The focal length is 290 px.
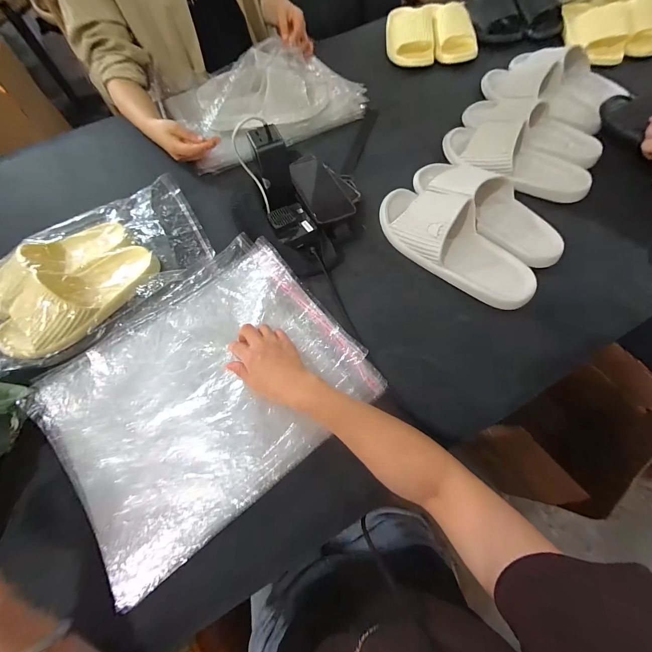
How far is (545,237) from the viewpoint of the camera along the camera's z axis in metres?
0.476

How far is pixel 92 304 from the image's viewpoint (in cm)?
46.2

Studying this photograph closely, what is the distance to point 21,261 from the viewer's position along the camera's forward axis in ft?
1.532

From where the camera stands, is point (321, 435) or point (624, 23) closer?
point (321, 435)

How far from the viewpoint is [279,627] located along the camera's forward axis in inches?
18.66

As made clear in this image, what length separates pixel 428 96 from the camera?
2.174ft

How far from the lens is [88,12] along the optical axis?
25.50 inches

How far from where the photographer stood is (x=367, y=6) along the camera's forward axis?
1242 mm

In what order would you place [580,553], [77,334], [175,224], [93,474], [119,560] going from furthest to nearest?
[580,553]
[175,224]
[77,334]
[93,474]
[119,560]

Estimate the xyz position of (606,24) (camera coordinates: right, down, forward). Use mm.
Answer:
(675, -725, 696)

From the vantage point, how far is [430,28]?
2.400 feet

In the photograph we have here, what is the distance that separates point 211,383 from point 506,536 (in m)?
0.377

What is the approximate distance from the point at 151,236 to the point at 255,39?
0.766 metres

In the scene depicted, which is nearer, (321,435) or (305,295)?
(321,435)

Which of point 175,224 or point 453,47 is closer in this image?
point 175,224

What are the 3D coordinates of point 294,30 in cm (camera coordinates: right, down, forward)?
(-8.2, -76.5, 74.9)

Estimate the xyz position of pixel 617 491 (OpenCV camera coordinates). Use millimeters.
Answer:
(686, 390, 683)

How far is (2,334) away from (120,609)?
43.9cm

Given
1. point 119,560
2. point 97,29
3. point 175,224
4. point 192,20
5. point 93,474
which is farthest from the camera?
point 192,20

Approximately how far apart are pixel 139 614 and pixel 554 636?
1.337 feet

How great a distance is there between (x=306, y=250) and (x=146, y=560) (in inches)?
18.47

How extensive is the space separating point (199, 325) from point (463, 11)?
3.333ft

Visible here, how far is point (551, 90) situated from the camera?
0.628 m
